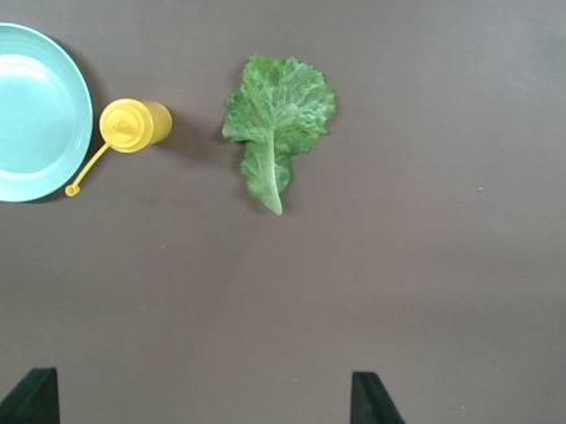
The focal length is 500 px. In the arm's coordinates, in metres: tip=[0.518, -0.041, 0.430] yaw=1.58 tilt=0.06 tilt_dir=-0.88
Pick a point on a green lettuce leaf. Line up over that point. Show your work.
Green lettuce leaf: pixel (281, 109)
Where the gripper would land: (247, 194)
Gap right in the picture ~ 0.039 m
Gap up in the picture ~ 0.099 m
Picture right, in the arm's axes = (cos(yaw), sin(yaw)) = (cos(1.58), sin(1.58)) = (-0.009, 1.000)
Picture up, in the arm's axes = (-sin(yaw), cos(yaw)) = (-1.000, -0.009)
Move = gap right * picture right + gap up * picture up = 0.039 * (-0.009, 1.000) + 0.099 * (-1.000, -0.009) = (-0.099, 0.038) m
New position = tip + move = (0.518, -0.041) + (-0.099, 0.038) = (0.419, -0.003) m
Distance to move = sqrt((-0.099)**2 + 0.038**2) = 0.106 m
Already lined up (within 0.02 m)? 0.106 >= 0.02, so no
